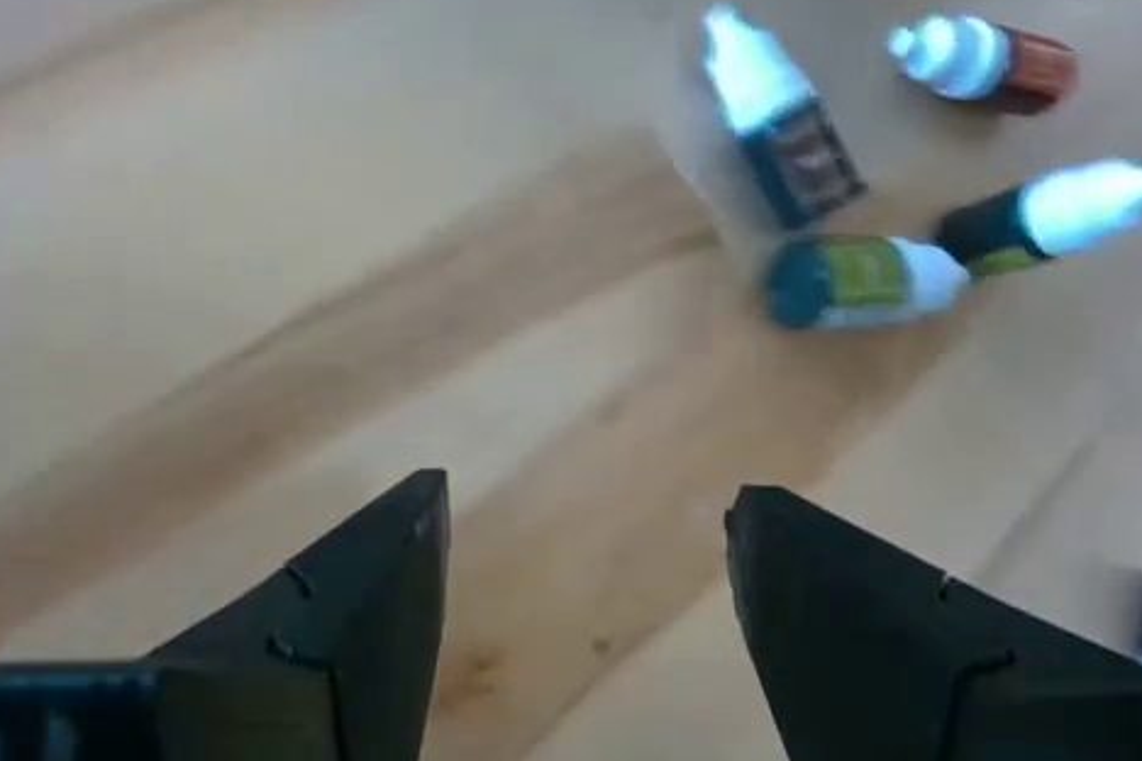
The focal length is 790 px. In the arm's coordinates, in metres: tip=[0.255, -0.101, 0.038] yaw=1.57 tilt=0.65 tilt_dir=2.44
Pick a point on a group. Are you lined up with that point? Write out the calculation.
Group: pixel (847, 193)
Going straight down, the gripper lands at: (484, 501)
Offset right in the image ≈ 0.074 m
Offset up in the image ≈ 0.064 m
Image right, in the arm's axes = (cos(yaw), sin(yaw)) = (cos(1.57), sin(1.57)) = (0.001, 1.000)
Image up, in the arm's axes = (-sin(yaw), cos(yaw)) = (-1.000, 0.001)
Move = offset right × image right + offset up × image up = 0.074 × (0.001, 1.000) + 0.064 × (-1.000, 0.001) = (-0.064, 0.074) m
Goal = tip + move = (0.255, -0.101) + (-0.064, 0.074) = (0.191, -0.027) m
Length of the move = √((-0.064)² + 0.074²) = 0.098 m
Lined up (within 0.02 m)? 0.098 ≥ 0.02, so no
